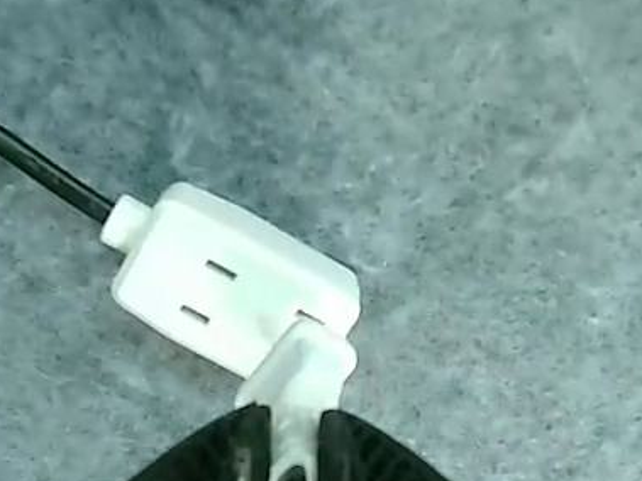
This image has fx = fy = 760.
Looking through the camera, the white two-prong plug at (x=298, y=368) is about 13.9 cm away.
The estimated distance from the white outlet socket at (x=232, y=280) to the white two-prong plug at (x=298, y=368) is 3.1 cm.
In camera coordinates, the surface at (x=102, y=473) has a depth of 19.9 cm.
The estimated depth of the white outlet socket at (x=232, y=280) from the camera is 16.2 cm.
